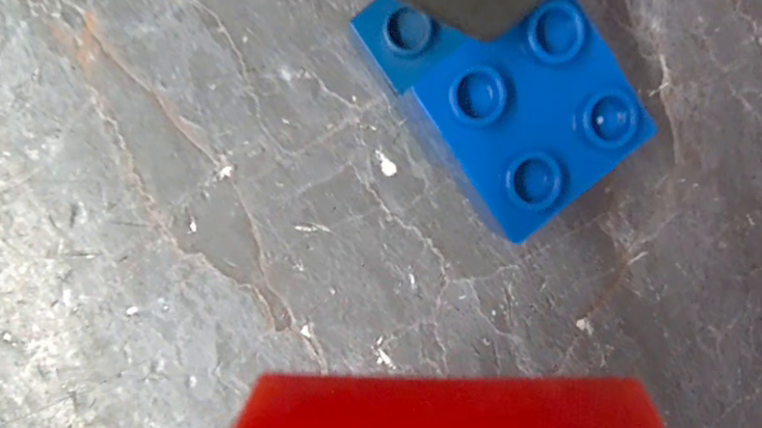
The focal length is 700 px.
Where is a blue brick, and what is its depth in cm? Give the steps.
Position in the image: (530, 105)
Edges: (436, 130), (587, 20)
Span in the image = √((587 − 436)² + (130 − 20)²) = 187 px
Real span ≈ 3.2 cm
Depth = focal length × real span / span in the image = 700 × 3.2 / 187 = 12.0 cm
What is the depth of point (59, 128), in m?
0.144
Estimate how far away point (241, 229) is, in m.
0.152
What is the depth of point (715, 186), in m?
0.165
